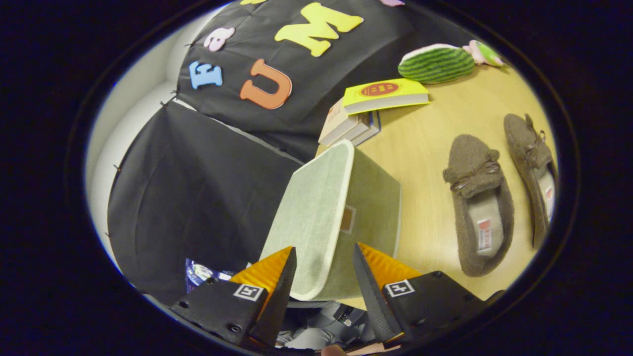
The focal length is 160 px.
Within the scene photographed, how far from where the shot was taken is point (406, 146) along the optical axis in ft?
1.177

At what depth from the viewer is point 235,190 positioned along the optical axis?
89.7cm

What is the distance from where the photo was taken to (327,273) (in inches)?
5.30

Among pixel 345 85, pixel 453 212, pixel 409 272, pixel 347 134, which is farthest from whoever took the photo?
pixel 345 85

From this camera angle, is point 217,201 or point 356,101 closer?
point 356,101

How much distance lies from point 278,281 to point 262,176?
1008 millimetres

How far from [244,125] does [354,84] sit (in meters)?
0.746

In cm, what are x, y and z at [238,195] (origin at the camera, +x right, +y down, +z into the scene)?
(-52.0, 11.3, 90.7)

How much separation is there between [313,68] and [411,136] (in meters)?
0.574

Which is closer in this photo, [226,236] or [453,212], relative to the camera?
[453,212]

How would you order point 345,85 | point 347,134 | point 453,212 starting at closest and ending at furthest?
point 453,212
point 347,134
point 345,85

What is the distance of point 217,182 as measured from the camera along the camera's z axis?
0.839m

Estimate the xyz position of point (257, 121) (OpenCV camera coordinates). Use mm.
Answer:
(-398, -415, 886)

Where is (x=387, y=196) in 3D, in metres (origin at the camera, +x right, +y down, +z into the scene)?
(0.115, 0.033, 0.258)

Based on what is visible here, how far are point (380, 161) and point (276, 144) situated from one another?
0.827m

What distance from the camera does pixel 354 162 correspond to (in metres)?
0.217

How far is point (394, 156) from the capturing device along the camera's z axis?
14.98 inches

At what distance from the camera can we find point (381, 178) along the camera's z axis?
10.18 inches

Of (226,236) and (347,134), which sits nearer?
(347,134)

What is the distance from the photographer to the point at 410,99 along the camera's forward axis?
0.341 metres

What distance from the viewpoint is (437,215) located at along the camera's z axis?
20.7 centimetres

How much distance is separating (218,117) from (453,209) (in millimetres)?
1259

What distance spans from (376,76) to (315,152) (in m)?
0.684
